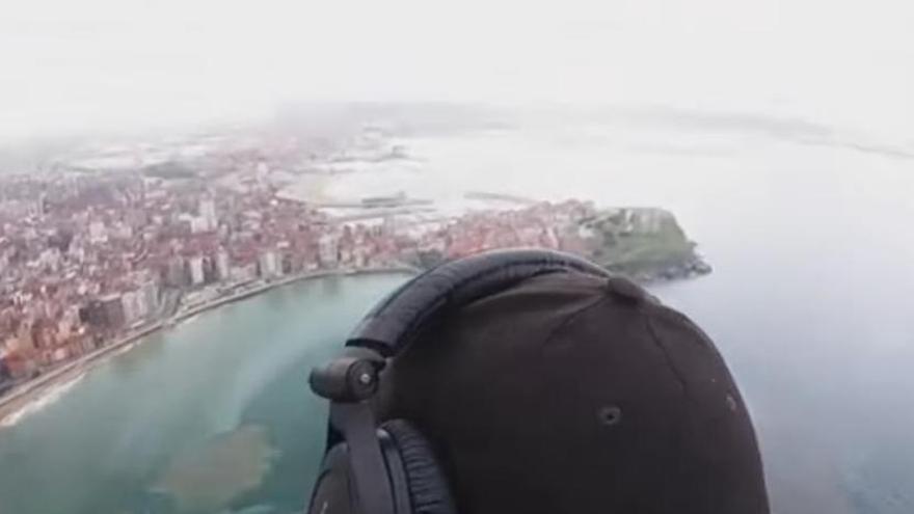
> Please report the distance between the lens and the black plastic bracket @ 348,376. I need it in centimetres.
~100.1 centimetres
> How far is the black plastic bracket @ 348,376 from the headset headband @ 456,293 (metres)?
~0.078 metres
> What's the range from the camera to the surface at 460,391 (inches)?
~39.7 inches
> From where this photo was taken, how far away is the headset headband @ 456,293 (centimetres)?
~104.0 centimetres
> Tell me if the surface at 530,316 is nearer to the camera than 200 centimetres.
yep
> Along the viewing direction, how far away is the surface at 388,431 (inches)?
~39.8 inches
